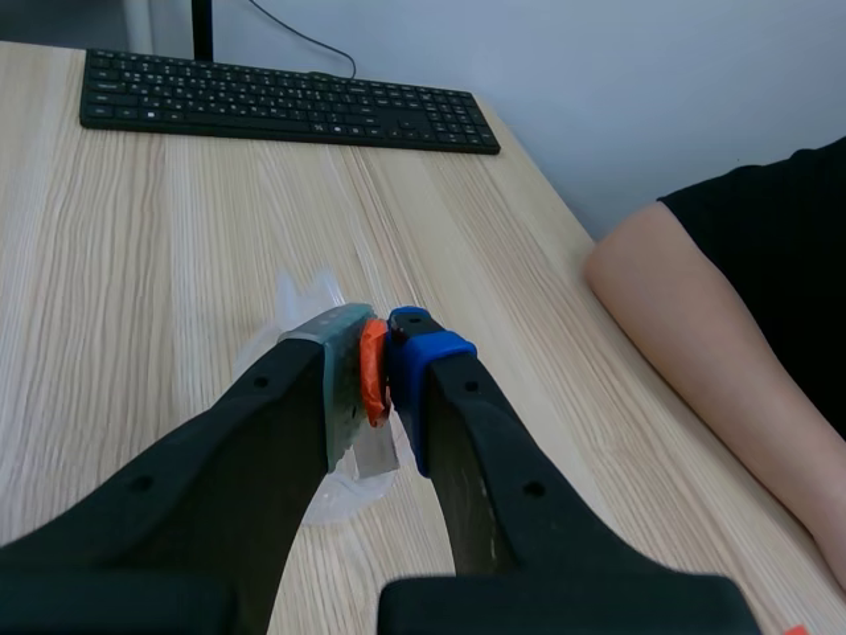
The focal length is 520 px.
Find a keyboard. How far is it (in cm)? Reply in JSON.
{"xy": [139, 93], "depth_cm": 46.7}
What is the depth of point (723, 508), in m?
0.35
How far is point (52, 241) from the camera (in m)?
0.35
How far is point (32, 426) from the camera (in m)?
0.27
